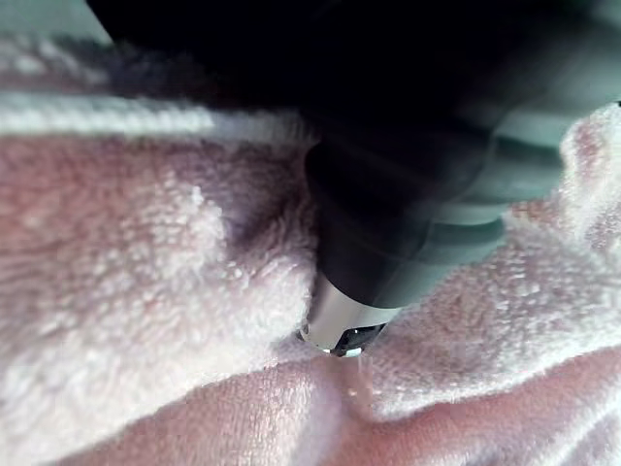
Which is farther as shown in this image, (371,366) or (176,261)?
(371,366)

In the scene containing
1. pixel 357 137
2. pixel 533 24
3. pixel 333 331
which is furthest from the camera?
pixel 333 331

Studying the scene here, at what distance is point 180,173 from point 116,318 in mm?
38

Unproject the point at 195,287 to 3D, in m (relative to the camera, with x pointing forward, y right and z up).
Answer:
(0.076, -0.032, -0.011)

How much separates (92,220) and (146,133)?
0.03 metres

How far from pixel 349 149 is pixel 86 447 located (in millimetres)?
105

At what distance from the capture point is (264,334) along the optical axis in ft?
0.28

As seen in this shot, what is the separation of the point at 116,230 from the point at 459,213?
0.08m

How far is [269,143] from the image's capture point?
0.09 meters

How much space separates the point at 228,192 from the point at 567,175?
100mm

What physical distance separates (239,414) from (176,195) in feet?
0.24

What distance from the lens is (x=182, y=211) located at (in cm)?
7.4

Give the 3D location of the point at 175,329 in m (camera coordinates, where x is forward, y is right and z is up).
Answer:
(0.075, -0.037, -0.022)

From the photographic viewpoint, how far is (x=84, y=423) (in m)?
0.07

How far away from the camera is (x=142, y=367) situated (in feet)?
0.24

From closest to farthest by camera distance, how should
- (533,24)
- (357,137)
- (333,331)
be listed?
1. (533,24)
2. (357,137)
3. (333,331)

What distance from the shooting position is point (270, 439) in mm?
100

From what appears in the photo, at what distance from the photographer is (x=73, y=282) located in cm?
6.5

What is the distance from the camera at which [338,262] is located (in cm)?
7.4

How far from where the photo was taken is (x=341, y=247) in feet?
0.24

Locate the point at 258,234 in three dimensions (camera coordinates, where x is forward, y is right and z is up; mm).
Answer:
(80, -17, 3)

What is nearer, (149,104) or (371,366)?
(149,104)

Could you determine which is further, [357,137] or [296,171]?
[296,171]
